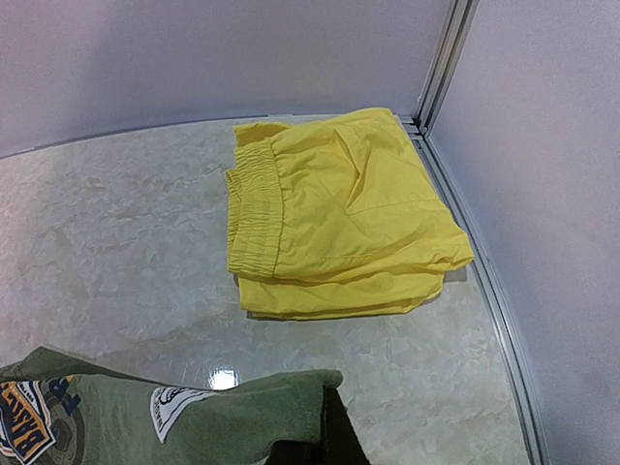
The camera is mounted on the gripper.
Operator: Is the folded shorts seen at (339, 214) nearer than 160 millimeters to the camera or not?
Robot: Nope
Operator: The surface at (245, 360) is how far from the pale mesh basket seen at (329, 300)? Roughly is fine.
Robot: I can't spot any pale mesh basket.
